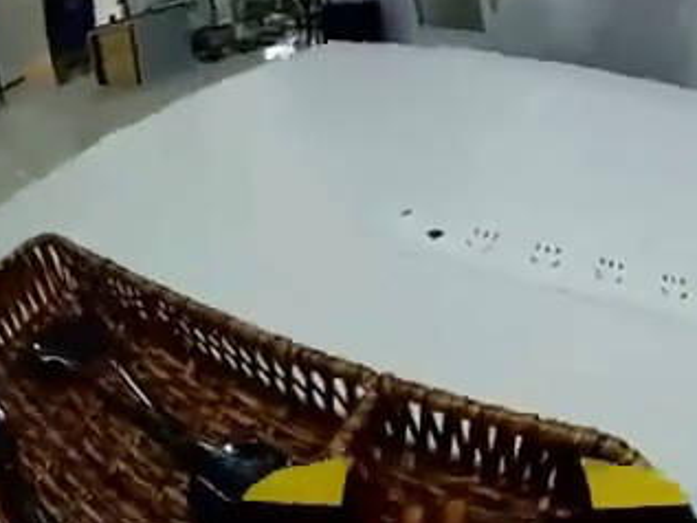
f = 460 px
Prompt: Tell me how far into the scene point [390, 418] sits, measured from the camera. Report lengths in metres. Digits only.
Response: 0.159

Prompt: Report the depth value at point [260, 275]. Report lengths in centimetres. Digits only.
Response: 28.3

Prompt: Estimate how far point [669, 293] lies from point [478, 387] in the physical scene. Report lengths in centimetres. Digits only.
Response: 14.4

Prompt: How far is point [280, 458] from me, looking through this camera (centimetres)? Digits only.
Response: 16.7

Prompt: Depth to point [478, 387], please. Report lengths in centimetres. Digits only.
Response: 19.9

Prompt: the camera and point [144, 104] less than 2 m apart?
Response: No.

